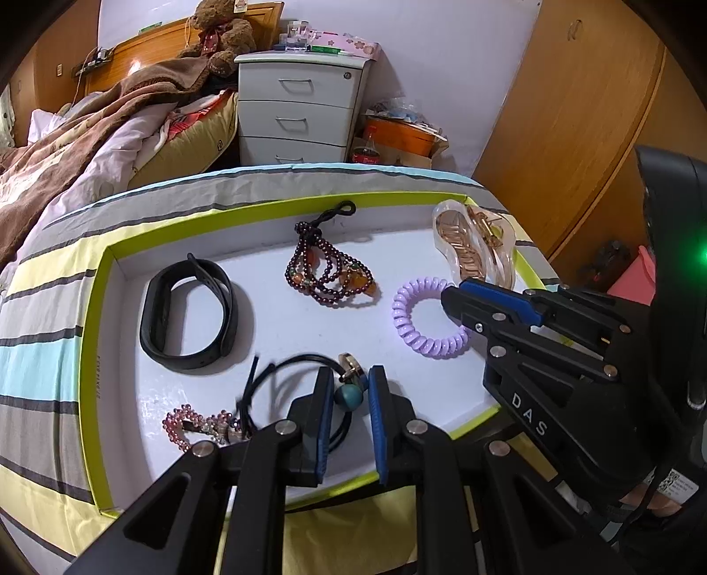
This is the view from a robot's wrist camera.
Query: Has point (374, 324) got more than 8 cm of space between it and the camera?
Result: Yes.
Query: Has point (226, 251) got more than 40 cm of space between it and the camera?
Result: No.
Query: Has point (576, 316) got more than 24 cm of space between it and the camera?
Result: No.
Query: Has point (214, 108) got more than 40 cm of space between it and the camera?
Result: Yes.
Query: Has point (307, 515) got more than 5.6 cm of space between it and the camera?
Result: Yes.
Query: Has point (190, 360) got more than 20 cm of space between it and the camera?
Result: No.
